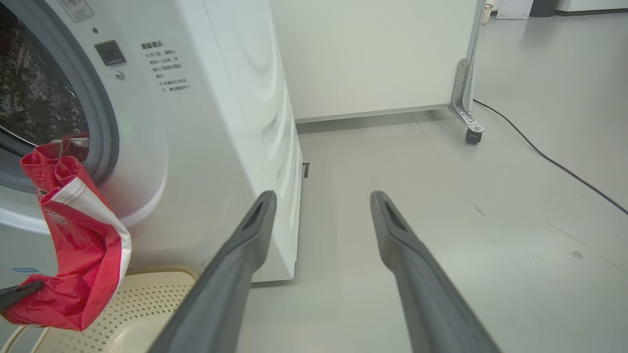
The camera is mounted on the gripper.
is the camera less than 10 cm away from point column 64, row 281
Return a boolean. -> false
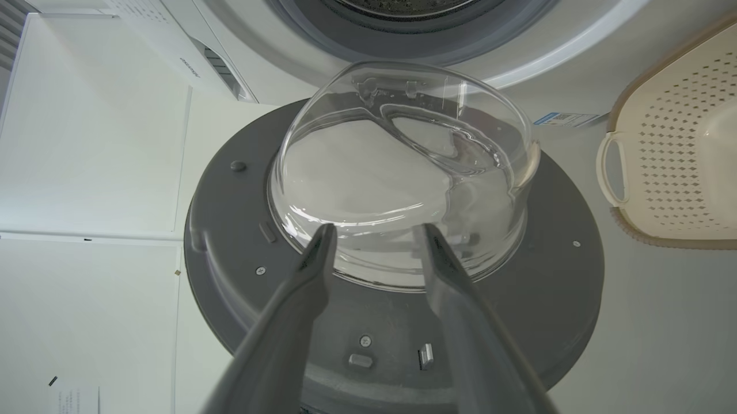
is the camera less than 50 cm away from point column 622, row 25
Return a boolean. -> true
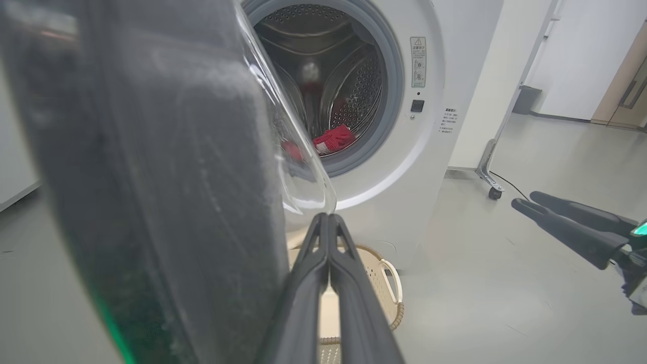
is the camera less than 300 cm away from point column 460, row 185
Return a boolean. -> true
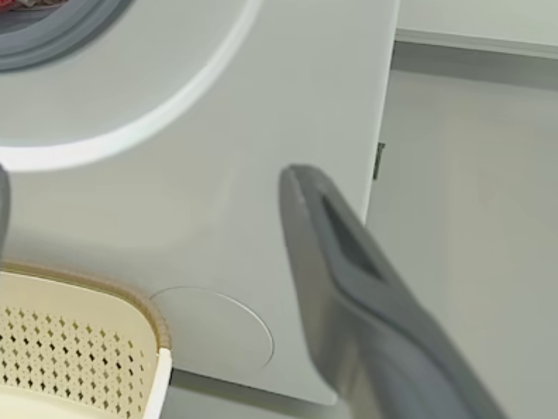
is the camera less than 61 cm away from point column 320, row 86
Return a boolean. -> true
